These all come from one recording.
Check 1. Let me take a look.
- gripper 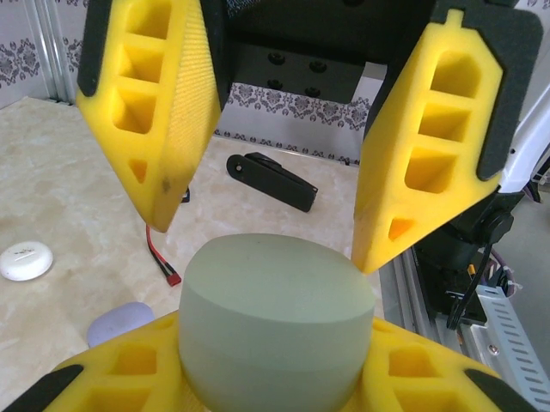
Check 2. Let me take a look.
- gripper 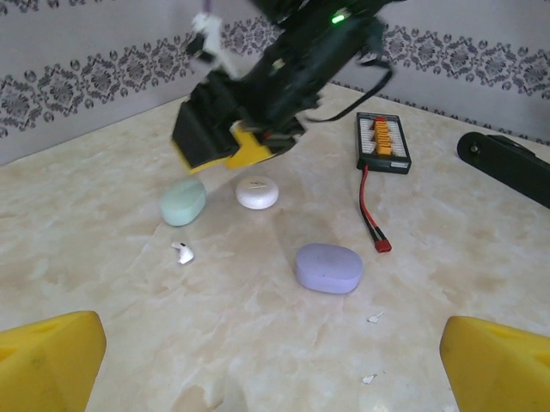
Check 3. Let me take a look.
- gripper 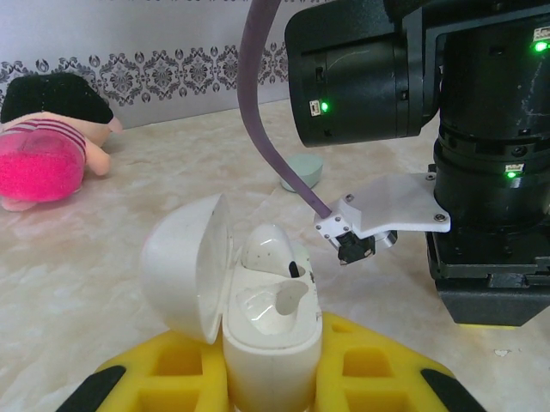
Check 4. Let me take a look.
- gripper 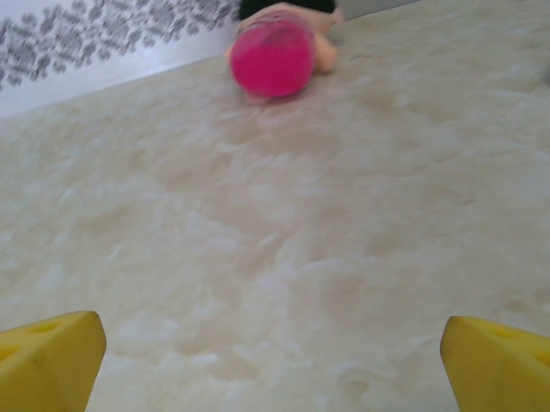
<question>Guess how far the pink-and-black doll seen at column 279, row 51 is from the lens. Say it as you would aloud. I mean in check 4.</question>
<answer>three hundred twenty millimetres</answer>
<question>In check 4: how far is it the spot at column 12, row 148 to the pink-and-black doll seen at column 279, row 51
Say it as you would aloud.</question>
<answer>three hundred thirty-seven millimetres</answer>
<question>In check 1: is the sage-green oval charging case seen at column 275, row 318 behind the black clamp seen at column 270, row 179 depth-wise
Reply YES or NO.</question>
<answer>NO</answer>
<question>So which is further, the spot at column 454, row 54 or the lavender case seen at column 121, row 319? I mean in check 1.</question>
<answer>the lavender case seen at column 121, row 319</answer>
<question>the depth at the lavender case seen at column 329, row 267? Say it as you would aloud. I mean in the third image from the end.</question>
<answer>two hundred ninety-one millimetres</answer>
